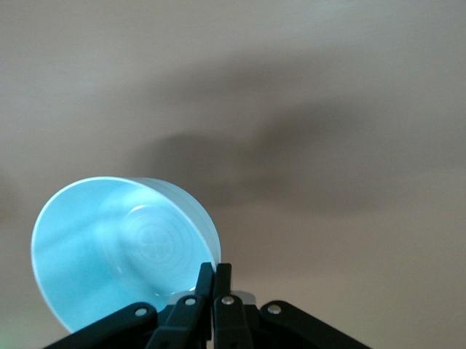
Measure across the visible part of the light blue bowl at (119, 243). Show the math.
True size ≈ 11.1 cm
Edges: (33, 266), (212, 223)
Apparent size = √((212 - 33)² + (266 - 223)²) = 184 px
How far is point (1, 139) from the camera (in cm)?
35.2
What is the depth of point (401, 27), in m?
0.216
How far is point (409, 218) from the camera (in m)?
0.282
